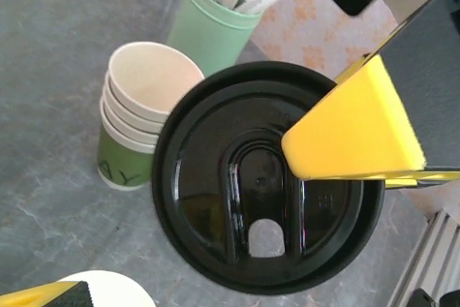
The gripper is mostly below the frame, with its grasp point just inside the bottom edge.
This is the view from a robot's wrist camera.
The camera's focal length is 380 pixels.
Q1. How far is the black lid beyond where the jaws currently end, along the gripper axis in inches? Round it.
A1. 2 in forward.

